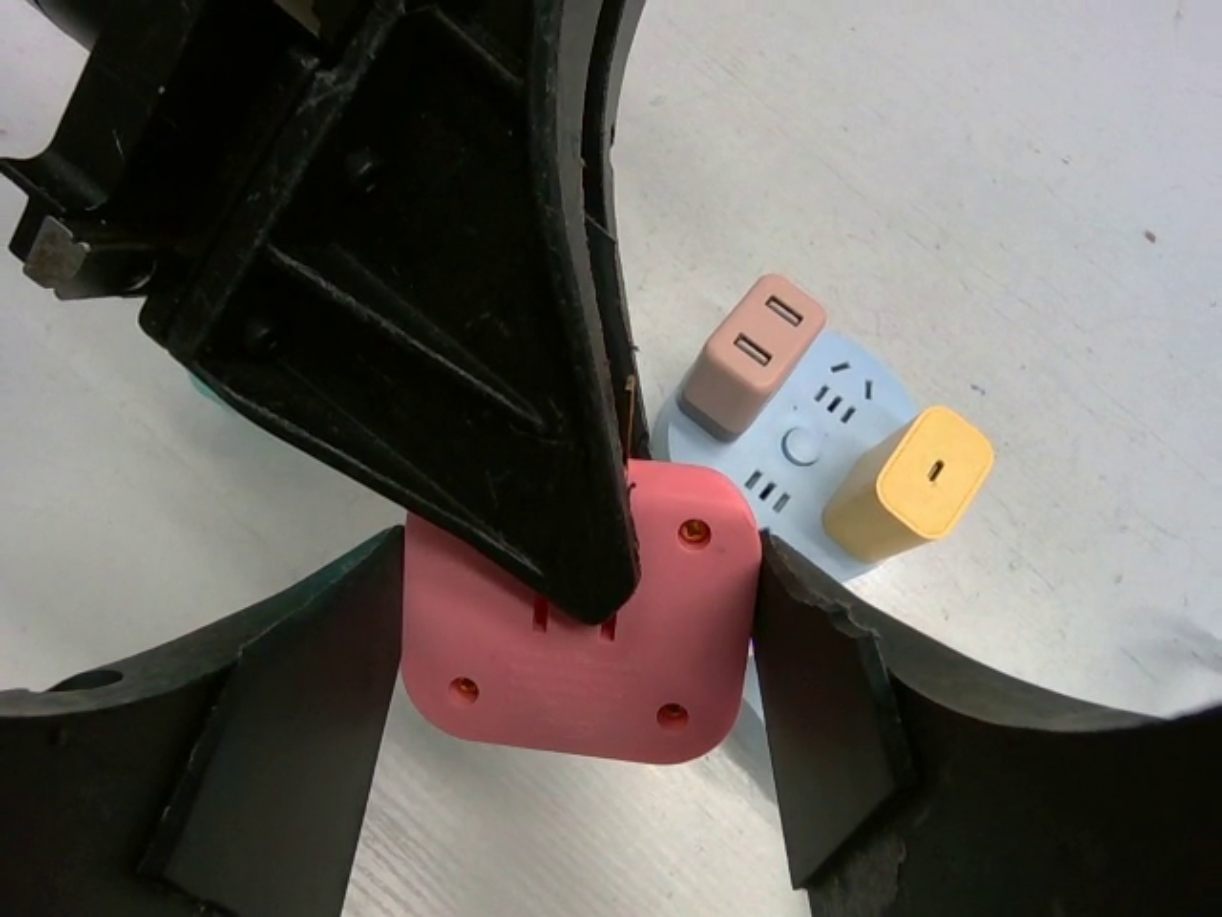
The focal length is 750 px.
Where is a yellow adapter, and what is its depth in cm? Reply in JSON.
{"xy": [905, 495], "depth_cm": 22.4}
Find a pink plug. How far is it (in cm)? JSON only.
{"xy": [642, 686], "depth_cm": 13.8}
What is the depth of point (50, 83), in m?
0.302
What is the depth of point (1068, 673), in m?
0.290
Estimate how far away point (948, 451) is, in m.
0.231
